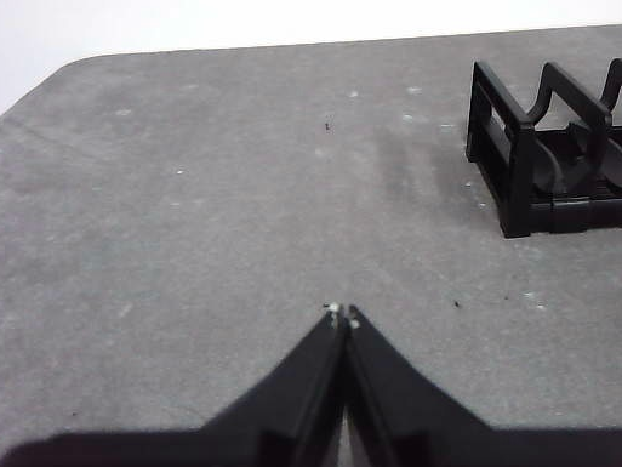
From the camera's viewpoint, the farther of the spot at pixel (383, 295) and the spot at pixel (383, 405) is the spot at pixel (383, 295).
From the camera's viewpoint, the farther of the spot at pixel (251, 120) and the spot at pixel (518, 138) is the spot at pixel (251, 120).
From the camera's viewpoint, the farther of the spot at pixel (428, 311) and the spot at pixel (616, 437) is the spot at pixel (428, 311).
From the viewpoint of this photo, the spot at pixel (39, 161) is 49 centimetres away.
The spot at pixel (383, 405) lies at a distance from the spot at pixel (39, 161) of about 49 centimetres.
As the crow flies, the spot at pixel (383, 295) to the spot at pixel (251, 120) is 28 centimetres.
